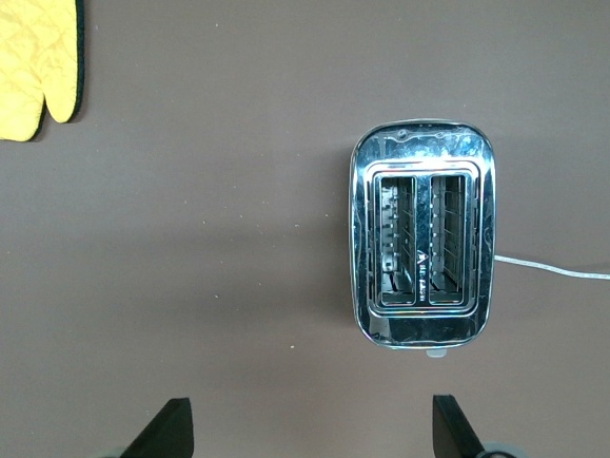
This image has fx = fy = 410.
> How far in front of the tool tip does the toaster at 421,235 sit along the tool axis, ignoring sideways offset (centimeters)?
About 28.6 centimeters.
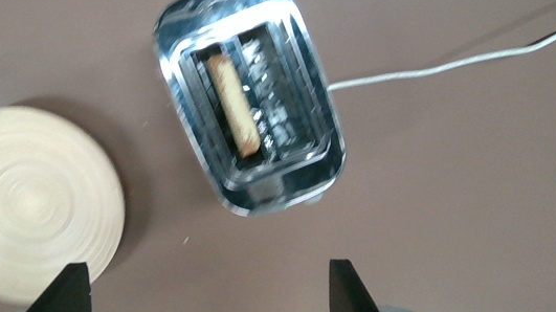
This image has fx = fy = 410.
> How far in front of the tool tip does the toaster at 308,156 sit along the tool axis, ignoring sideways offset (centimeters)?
About 26.7 centimeters.
